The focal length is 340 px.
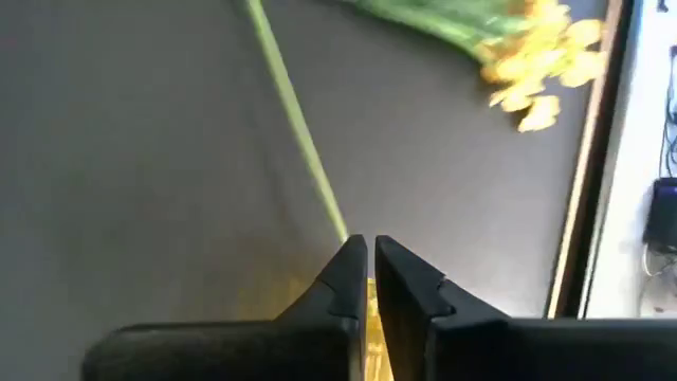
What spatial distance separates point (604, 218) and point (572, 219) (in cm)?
3.1

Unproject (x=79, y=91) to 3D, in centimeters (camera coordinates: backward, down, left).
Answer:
(-15.0, -4.4, 11.8)

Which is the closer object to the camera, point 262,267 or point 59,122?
point 59,122

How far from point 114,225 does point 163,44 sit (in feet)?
0.293

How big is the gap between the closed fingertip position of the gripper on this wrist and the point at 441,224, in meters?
0.153

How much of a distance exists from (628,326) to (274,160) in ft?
0.568

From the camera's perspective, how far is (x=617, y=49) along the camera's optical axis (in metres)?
0.348

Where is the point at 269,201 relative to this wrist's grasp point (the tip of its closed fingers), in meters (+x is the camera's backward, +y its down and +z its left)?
(-0.081, -0.013, 0.053)

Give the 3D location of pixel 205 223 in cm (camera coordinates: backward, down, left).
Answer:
(-17.5, 1.7, 7.2)

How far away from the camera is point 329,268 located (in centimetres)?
8.0

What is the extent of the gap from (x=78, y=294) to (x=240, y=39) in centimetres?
14.5

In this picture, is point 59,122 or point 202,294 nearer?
point 59,122

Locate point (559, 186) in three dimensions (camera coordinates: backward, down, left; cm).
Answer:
(-32.0, -0.4, -19.9)

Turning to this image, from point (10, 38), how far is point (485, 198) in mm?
289

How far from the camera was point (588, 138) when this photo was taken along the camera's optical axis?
0.335 m

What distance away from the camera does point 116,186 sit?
15.7 centimetres

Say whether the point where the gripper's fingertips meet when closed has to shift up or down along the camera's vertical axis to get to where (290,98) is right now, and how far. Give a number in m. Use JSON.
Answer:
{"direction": "up", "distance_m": 0.071}

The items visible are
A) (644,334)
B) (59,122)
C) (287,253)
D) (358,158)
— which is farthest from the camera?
(358,158)

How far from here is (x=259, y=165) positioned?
0.616 feet

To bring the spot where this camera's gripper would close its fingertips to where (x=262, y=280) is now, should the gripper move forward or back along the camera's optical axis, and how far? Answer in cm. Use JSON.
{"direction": "forward", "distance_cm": 7.9}

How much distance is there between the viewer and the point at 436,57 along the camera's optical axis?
0.247 metres

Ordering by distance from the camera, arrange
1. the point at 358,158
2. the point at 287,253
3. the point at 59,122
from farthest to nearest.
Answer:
the point at 358,158 > the point at 287,253 > the point at 59,122

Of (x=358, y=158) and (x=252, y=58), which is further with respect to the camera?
(x=358, y=158)

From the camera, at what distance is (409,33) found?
236mm

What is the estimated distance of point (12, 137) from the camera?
0.140 metres

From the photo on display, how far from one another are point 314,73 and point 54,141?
5.14 inches

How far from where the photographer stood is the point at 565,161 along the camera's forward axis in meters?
0.324
